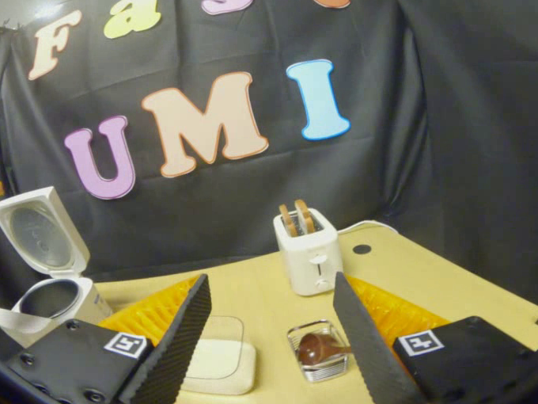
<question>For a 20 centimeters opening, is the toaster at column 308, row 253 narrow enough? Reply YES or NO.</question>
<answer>YES</answer>
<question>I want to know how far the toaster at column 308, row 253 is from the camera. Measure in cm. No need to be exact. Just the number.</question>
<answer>51</answer>
